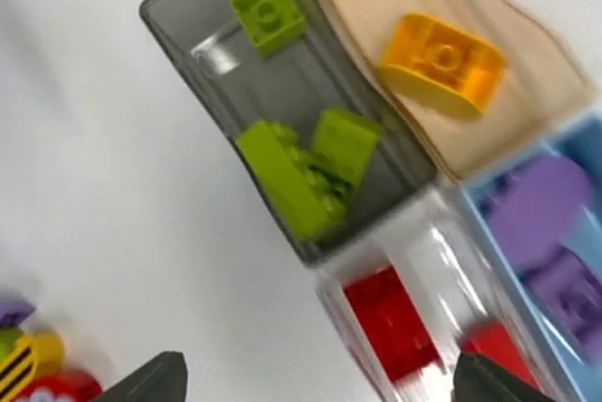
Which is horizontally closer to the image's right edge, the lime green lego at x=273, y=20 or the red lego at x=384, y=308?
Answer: the red lego
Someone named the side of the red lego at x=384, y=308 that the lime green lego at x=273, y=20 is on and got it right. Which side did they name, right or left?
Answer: left
